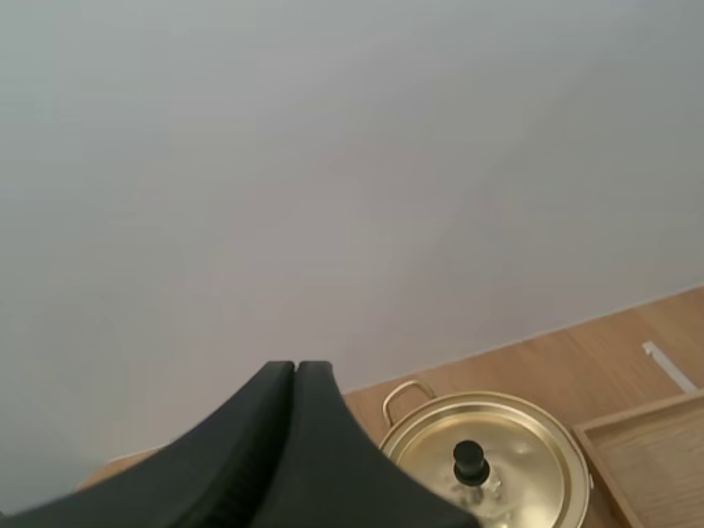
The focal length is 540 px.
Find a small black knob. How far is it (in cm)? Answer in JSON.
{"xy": [473, 468], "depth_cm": 40.5}
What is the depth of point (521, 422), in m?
0.46
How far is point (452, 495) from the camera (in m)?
0.41
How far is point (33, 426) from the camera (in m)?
0.59
